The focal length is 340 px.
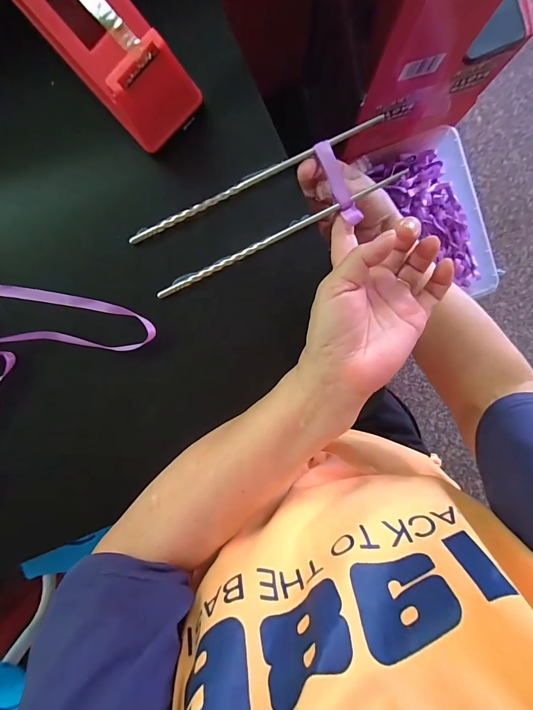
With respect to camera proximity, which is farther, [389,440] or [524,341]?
[524,341]

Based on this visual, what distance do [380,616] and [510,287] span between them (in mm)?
1116

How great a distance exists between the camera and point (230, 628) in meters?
0.197

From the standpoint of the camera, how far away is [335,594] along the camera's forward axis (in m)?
0.196

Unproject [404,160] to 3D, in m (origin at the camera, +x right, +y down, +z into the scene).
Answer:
(0.254, -0.358, 0.621)

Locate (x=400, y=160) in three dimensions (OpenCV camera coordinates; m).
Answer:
(0.247, -0.358, 0.624)

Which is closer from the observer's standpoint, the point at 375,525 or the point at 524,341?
the point at 375,525

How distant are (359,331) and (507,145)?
1162 millimetres

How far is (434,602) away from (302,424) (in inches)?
4.79

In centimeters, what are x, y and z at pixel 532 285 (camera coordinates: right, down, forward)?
(79.5, -20.7, 100.9)

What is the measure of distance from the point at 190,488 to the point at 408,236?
23.9cm

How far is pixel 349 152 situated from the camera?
21.84 inches

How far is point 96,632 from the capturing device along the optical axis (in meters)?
0.202

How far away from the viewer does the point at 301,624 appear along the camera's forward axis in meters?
0.196

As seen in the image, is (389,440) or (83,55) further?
(389,440)

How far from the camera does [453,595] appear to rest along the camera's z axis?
0.177 m

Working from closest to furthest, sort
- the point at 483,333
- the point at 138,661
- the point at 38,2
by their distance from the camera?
1. the point at 138,661
2. the point at 38,2
3. the point at 483,333

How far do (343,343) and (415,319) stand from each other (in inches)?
2.48

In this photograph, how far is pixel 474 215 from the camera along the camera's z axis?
61.0 cm

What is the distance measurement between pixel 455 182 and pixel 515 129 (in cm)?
63.1

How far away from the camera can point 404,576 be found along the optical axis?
8.07 inches

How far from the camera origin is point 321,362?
0.236 m

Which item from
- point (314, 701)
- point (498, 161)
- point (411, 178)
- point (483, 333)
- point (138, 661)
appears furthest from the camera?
point (498, 161)
